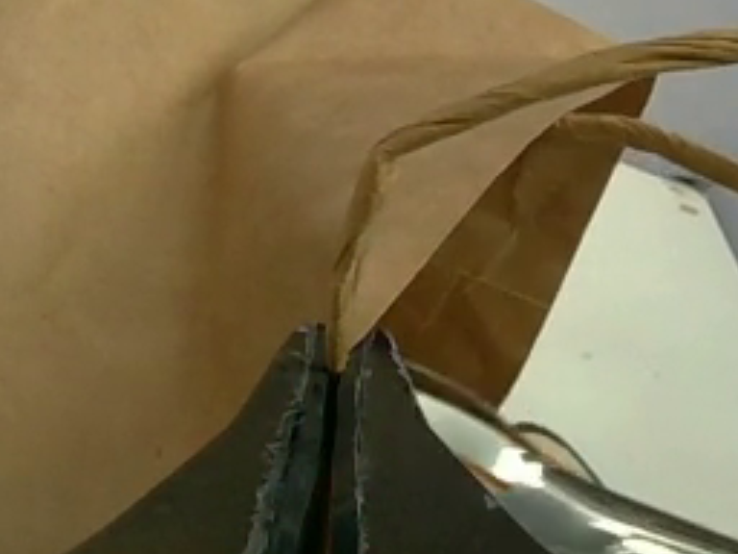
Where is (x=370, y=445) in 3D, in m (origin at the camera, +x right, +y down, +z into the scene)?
(0.000, 0.015, 0.104)

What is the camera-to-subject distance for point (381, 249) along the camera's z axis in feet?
0.468

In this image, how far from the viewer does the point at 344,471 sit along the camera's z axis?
0.101 metres

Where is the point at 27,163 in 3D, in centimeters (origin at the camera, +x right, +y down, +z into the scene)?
(-9.2, -3.1, 30.6)

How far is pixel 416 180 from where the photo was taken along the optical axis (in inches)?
5.91

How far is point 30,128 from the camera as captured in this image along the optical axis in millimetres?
307

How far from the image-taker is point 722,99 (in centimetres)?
90.0

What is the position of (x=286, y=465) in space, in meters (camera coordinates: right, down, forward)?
(-0.007, 0.016, 0.101)

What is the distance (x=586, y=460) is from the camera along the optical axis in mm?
629

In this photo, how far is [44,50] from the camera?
311mm

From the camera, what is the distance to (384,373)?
0.127m

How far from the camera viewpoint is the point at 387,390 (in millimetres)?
121
